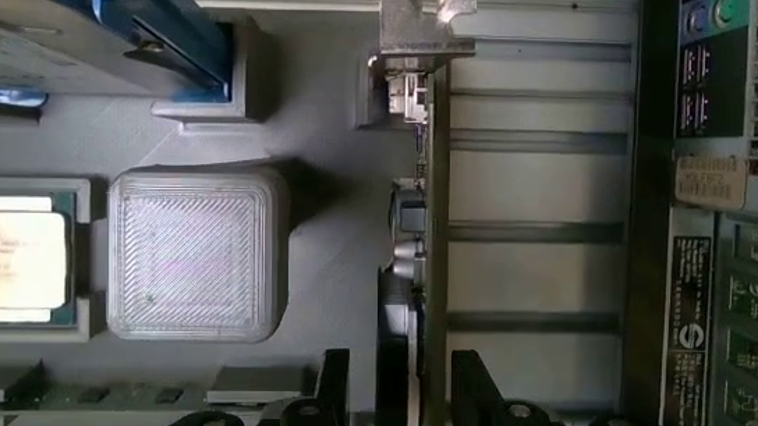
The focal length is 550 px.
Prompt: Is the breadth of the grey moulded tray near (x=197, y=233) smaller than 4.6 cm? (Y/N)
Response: Y.

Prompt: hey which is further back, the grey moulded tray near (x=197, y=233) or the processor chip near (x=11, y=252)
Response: The processor chip.

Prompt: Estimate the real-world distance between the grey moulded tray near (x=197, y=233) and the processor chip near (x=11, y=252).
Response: 16.5 cm.

